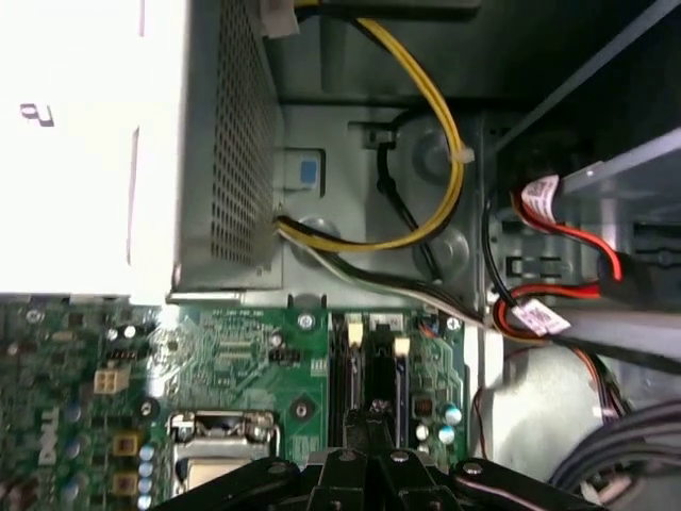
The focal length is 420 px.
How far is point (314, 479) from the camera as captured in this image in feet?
0.34

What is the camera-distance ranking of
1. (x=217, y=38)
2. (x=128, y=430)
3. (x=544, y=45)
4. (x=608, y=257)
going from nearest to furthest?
(x=217, y=38) → (x=608, y=257) → (x=544, y=45) → (x=128, y=430)

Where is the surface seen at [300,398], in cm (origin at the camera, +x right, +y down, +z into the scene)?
(-1.9, 6.7, 20.6)

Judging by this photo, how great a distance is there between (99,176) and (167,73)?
20 millimetres

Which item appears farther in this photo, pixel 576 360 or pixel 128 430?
pixel 576 360

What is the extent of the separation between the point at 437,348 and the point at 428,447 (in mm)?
46

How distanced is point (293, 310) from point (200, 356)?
0.165 ft

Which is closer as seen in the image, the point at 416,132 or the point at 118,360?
the point at 118,360

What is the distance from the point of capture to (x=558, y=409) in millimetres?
225

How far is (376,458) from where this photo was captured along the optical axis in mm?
112

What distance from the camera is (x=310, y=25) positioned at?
157mm

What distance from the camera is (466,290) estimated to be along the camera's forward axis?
220 millimetres

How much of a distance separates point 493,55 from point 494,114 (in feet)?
0.19

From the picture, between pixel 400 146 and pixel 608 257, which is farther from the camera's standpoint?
pixel 400 146

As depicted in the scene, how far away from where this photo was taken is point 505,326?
189 mm

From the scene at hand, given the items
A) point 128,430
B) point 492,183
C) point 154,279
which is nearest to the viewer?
point 154,279

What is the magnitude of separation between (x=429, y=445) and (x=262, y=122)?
160 millimetres

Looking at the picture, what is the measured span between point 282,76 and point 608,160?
0.464ft

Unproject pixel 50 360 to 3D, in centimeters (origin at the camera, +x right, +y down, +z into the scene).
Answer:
(-14.1, 4.8, 20.4)

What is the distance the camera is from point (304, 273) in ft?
0.72

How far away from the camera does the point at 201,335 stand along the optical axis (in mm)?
207

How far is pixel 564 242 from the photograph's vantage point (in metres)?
0.22

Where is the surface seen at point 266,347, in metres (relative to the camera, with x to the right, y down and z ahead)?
(-0.036, 0.042, 0.207)
